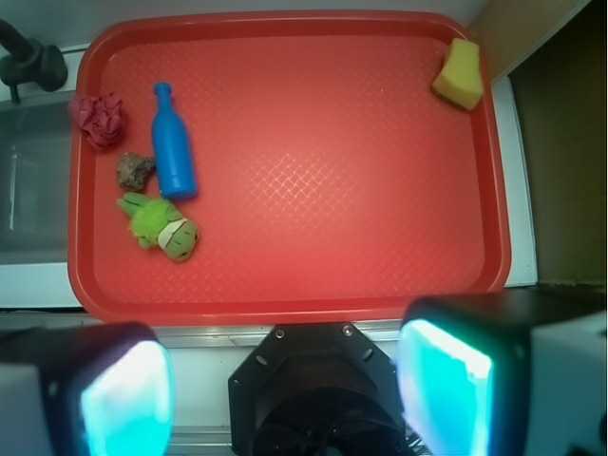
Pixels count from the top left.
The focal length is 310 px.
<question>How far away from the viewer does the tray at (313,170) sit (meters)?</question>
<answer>0.30 meters</answer>
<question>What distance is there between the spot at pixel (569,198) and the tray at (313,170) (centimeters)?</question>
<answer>23 centimeters</answer>
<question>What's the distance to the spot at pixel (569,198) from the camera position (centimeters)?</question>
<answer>26 centimeters</answer>
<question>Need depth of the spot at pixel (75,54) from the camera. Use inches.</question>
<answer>12 inches</answer>
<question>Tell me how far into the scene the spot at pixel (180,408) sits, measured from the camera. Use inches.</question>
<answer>11 inches</answer>
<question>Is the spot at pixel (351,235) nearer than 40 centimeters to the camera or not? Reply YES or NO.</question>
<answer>YES</answer>
